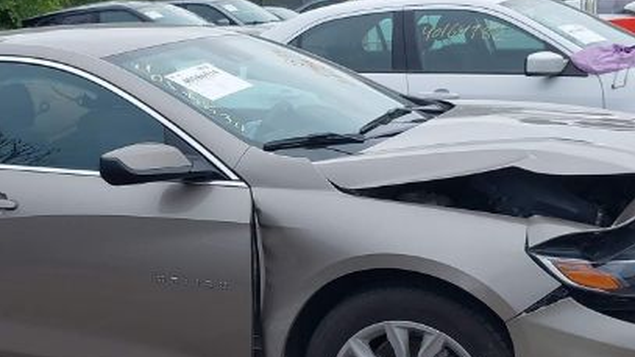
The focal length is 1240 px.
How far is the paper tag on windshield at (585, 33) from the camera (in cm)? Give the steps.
Edge pixels: (559, 28), (606, 39)
Physical size: about 32.1 cm
Size in pixels = sqrt((606 - 559)^2 + (39 - 28)^2) = 48 px
Distance from the camera = focal length * physical size / size in pixels = 1240 * 32.1 / 48 = 829.2 cm
